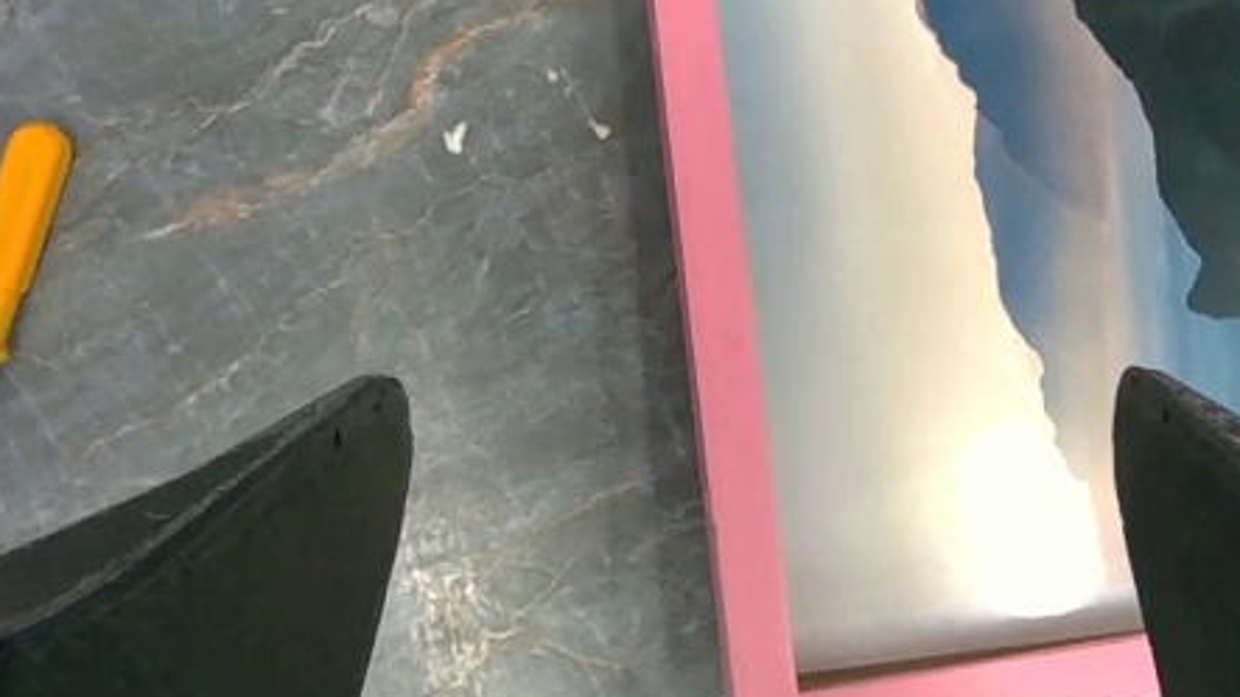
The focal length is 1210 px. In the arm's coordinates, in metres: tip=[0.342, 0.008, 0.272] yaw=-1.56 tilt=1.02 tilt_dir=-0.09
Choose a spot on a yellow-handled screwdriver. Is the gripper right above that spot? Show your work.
Yellow-handled screwdriver: pixel (23, 200)
Where the gripper would land: (640, 400)
Error right in the image: about -0.187 m
Error up in the image: about 0.061 m
Image right, in the arm's axes = (cos(yaw), sin(yaw)) = (cos(-1.56), sin(-1.56)) = (0.011, -1.000)
Image up, in the arm's axes = (-sin(yaw), cos(yaw)) = (1.000, 0.011)
Move = error right * image right + error up * image up = -0.187 * (0.011, -1.000) + 0.061 * (1.000, 0.011) = (0.059, 0.188) m
New position = tip + move = (0.342, 0.008) + (0.059, 0.188) = (0.401, 0.196) m
Length of the move = sqrt(0.059^2 + 0.188^2) = 0.197 m
Lined up (within 0.02 m)? 0.197 >= 0.02, so no
